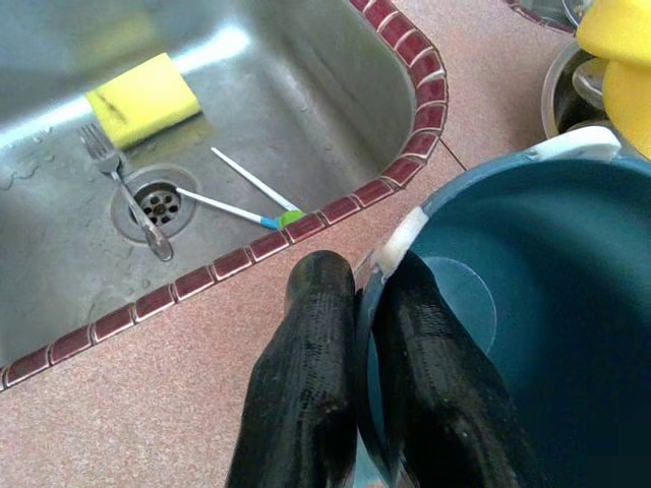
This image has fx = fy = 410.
Input: Please estimate how far the yellow sponge at [148, 99] lies from the yellow bowl at [613, 31]. Answer in mm. No need to be exact. Just the number.
Output: 385
Input: Give the depth of the yellow bowl at [613, 31] relative to the camera. Answer in mm. No need to be exact. Just the number.
Output: 138
Input: Please report the distance between the lens and the yellow sponge at [148, 99]. Answer in mm. No need to be exact. Just the number.
Output: 401
Input: Estimate the true distance between the metal utensil handle at [159, 244] and the fork at [100, 147]. Answer in mm. No need to be exact. Just the number.
Output: 126
